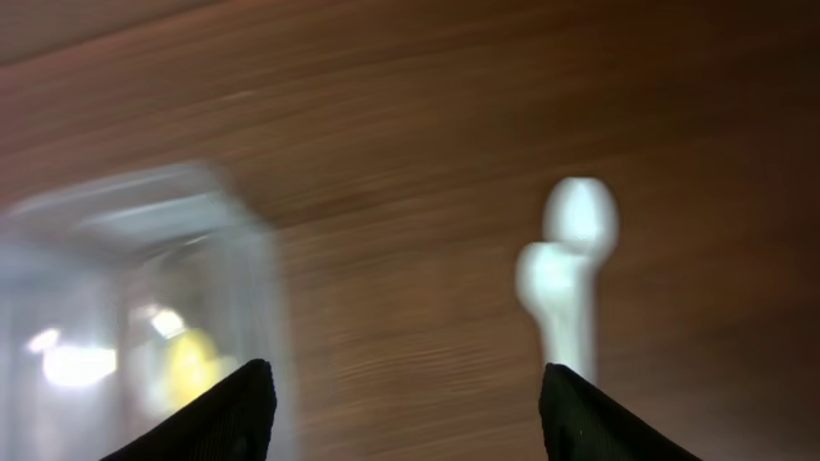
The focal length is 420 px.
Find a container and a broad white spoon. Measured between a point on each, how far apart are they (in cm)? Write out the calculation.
Container: at (137, 256), depth ≈ 32.1 cm
Broad white spoon: at (559, 261), depth ≈ 29.6 cm
Offset in the image plane ≈ 31.8 cm
Depth offset = 32.1 - 29.6 = 2.5 cm
Distance = √(offset in the image plane² + depth offset²) = √(31.8² + 2.5²) = 31.9 cm
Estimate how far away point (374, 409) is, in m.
0.286
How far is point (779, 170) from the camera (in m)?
0.305
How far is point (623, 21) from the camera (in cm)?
34.6
